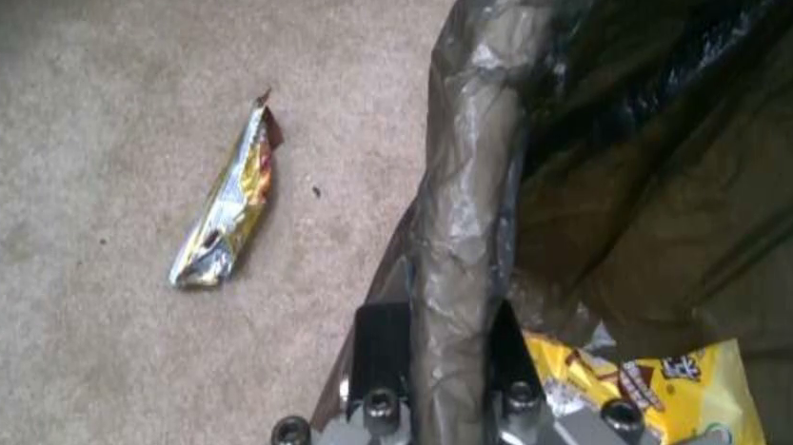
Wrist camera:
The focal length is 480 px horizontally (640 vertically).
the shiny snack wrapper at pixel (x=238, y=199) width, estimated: 0.057 m.
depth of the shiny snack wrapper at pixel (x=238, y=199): 0.469 m.
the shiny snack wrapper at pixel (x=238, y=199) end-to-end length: 0.187 m.
